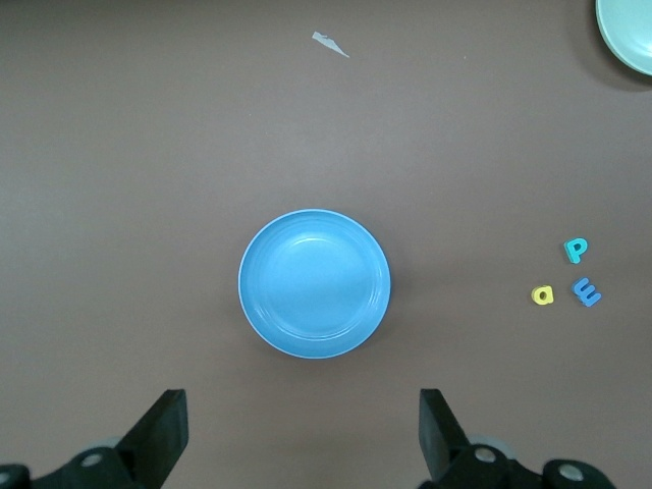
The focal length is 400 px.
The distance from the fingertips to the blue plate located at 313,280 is 0.367 meters.
